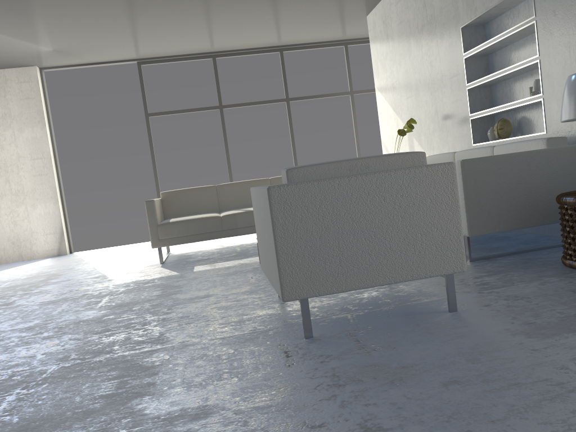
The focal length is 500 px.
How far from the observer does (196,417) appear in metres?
1.36

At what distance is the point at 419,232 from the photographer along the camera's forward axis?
1932mm

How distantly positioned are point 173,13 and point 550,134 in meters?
3.89

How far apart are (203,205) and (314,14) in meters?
2.68

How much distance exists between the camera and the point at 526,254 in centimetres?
288

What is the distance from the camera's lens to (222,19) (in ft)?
18.5

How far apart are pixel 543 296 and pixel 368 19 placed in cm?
500

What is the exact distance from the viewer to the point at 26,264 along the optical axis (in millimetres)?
6172

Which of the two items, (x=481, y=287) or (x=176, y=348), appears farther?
(x=481, y=287)

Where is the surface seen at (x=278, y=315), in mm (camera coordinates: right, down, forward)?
(-45, 455, 2287)

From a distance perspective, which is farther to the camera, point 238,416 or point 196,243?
point 196,243

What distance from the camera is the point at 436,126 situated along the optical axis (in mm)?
4811

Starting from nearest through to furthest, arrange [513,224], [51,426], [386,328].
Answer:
[51,426] < [386,328] < [513,224]

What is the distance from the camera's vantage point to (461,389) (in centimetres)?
132

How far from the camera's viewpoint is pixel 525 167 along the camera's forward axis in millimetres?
2847

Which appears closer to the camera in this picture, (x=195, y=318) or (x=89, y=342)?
(x=89, y=342)

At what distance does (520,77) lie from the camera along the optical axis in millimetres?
3813

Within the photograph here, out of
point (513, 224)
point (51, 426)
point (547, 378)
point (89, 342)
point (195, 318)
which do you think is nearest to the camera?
point (547, 378)

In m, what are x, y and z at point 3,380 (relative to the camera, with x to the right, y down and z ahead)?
(-1.07, 0.62, 1.88)

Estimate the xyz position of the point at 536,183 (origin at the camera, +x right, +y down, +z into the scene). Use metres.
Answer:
(1.43, -0.19, 2.86)

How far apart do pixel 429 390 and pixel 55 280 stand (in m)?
3.86

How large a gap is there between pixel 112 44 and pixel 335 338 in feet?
17.7

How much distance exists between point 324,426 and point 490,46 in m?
3.51
